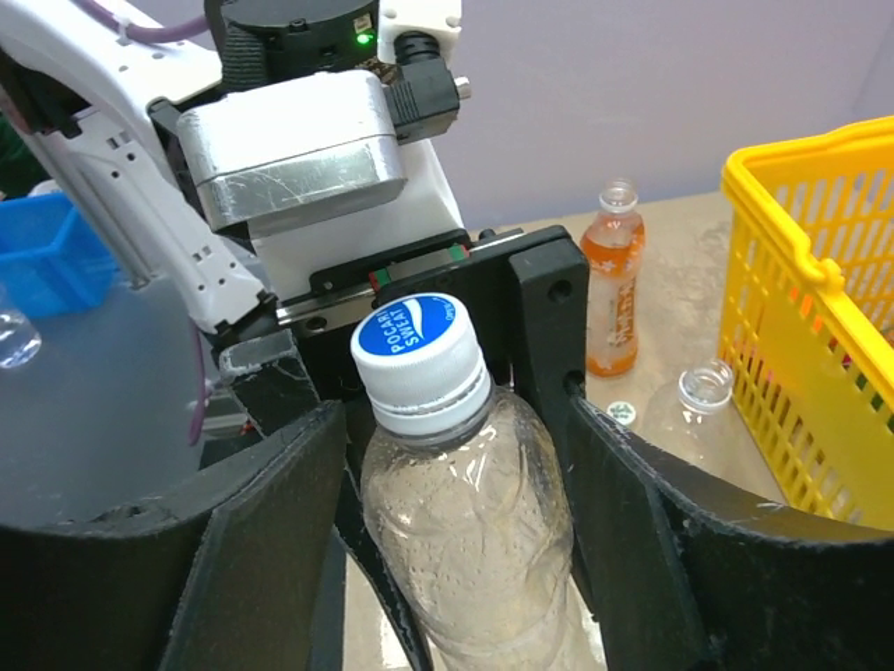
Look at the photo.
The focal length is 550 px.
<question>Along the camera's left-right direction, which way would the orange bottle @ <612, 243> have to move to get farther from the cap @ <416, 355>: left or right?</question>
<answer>right</answer>
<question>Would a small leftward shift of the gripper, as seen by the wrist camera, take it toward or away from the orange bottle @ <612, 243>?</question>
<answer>away from</answer>
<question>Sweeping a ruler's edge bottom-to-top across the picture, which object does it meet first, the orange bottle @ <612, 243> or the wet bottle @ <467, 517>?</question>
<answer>the wet bottle</answer>
